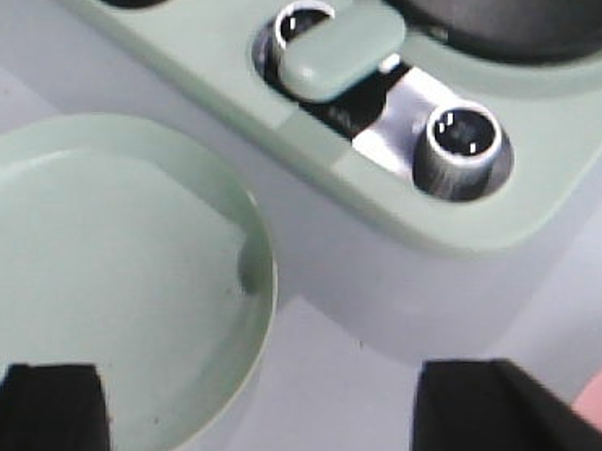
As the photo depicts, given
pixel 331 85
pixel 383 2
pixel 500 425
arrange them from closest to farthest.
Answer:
pixel 500 425
pixel 331 85
pixel 383 2

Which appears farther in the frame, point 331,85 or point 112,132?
point 112,132

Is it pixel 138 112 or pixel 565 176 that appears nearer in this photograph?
pixel 565 176

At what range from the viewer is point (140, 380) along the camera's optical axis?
37.1 cm

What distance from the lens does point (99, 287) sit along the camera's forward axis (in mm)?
387

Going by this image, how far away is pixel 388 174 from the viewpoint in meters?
0.357

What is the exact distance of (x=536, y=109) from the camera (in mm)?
373

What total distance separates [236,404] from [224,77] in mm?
154

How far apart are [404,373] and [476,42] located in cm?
15.7

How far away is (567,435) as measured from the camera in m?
0.092

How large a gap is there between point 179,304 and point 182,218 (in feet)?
0.148

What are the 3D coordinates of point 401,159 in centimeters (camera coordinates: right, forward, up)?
(4.5, 36.0, 2.9)

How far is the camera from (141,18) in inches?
15.18

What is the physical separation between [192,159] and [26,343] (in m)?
0.120

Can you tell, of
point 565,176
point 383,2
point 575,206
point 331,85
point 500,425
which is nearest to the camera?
point 500,425

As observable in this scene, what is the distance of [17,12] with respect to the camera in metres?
0.453

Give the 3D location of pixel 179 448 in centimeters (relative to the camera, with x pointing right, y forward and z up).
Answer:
(-5.3, 34.5, -9.6)

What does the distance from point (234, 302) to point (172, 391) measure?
51 mm

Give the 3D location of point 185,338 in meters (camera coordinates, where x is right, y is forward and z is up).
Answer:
(-0.055, 0.379, -0.054)

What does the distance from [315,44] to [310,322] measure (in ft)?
0.446

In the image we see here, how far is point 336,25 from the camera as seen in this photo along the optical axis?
34.0 cm

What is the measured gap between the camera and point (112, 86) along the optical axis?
1.431 ft

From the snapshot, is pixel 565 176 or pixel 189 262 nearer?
pixel 565 176
